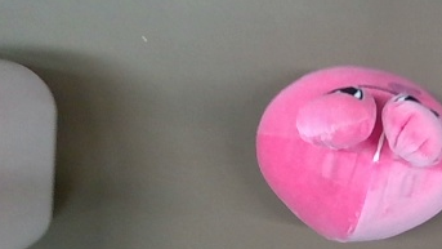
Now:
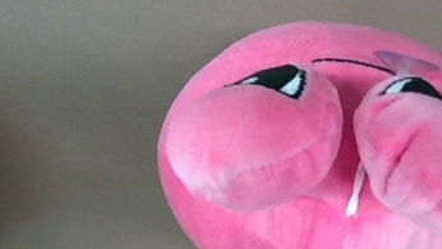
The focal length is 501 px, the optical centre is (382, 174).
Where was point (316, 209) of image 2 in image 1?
[357, 158]
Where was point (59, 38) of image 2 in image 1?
[183, 67]
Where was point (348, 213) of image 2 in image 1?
[374, 160]
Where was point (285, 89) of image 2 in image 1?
[355, 95]
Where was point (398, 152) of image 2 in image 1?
[403, 124]
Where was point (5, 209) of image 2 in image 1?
[127, 178]
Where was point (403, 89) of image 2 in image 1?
[405, 99]
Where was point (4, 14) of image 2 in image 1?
[150, 51]
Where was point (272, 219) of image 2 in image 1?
[332, 165]
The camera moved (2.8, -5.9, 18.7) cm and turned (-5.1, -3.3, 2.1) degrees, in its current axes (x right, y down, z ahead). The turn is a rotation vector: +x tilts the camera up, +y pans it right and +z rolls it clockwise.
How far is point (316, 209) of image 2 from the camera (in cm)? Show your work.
In image 1: (357, 158)
Lens distortion: small
With the camera's turn undone = (357, 158) rotated by (5.1, 3.3, -2.1) degrees = (384, 114)
Parallax in y = 114 - 209 = -95 px
Pixels from centre = 114 - 174 = -60 px
Depth = (focal length * move down - pixels from centre * move ahead) / parallax = (501 * (-5.9) - (-60) * 18.7) / (-95) = (-2955.9 - (-1122)) / (-95) = -1833.9 / (-95) = 19.3 cm
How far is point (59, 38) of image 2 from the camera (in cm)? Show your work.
In image 1: (183, 67)
Lens distortion: small
With the camera's turn undone = (183, 67) rotated by (5.1, 3.3, -2.1) degrees = (207, 29)
Parallax in x = 207 - 59 = 148 px
Pixels from centre = 207 - 382 = -175 px
Depth = (focal length * move right - pixels from centre * move ahead) / parallax = (501 * 2.8 - (-175) * 18.7) / 148 = (1402.8 - (-3272.5)) / 148 = 4675.3 / 148 = 31.6 cm
